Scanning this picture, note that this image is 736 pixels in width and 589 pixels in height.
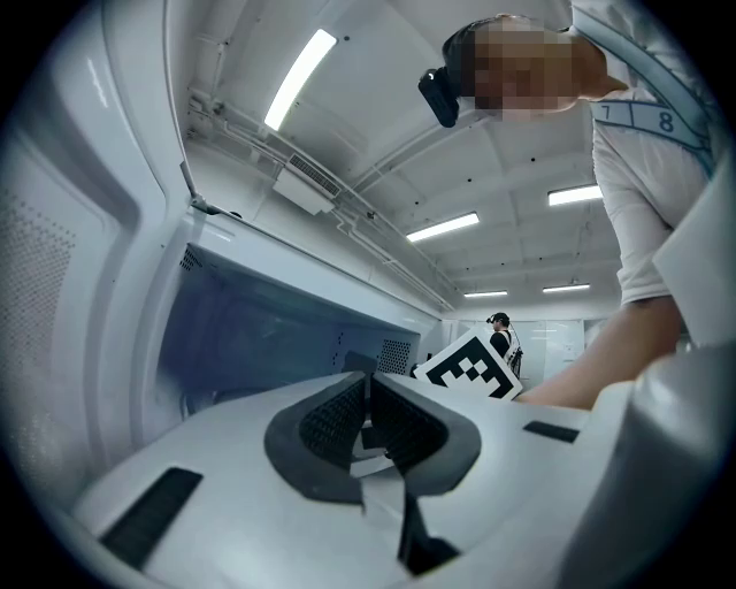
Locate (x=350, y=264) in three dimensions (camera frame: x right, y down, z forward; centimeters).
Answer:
(-37.9, -55.9, 351.3)

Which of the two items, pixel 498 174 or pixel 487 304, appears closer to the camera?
pixel 498 174

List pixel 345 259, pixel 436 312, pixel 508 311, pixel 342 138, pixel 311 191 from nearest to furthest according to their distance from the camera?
pixel 342 138
pixel 311 191
pixel 345 259
pixel 508 311
pixel 436 312

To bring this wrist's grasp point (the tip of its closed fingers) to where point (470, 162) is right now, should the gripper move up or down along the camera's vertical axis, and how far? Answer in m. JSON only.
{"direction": "up", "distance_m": 1.957}

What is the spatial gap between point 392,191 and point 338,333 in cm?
321.4

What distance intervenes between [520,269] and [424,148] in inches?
160.51

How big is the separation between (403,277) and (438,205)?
203.5cm

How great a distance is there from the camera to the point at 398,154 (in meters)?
2.129

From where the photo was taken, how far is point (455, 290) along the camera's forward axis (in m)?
5.343

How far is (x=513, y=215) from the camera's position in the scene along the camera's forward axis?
2.595 metres

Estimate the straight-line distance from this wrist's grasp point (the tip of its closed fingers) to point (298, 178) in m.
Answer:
2.805

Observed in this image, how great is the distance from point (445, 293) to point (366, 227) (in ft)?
12.251

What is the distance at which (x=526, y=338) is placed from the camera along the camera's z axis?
375.1 cm

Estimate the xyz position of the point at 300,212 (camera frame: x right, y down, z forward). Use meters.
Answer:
(-1.206, -1.406, 2.818)

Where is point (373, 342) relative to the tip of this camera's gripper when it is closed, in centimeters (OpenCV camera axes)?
(0.0, 4.2, 20.8)

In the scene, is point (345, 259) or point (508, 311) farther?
point (508, 311)

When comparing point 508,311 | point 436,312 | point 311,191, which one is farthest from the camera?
point 436,312

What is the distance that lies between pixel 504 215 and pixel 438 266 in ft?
8.329

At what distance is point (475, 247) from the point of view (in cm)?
385.4

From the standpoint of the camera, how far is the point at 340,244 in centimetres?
338.4

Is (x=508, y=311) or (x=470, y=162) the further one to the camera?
(x=508, y=311)

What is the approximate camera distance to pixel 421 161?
223.6 cm

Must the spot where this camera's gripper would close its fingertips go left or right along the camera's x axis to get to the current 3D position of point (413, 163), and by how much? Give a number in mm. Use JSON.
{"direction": "right", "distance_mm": 686}

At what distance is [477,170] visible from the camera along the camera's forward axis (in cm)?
208.1

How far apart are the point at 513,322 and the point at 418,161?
16.195 ft

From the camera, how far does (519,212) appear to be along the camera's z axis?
8.097 ft

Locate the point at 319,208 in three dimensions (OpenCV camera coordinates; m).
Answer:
(-0.821, -1.369, 2.665)
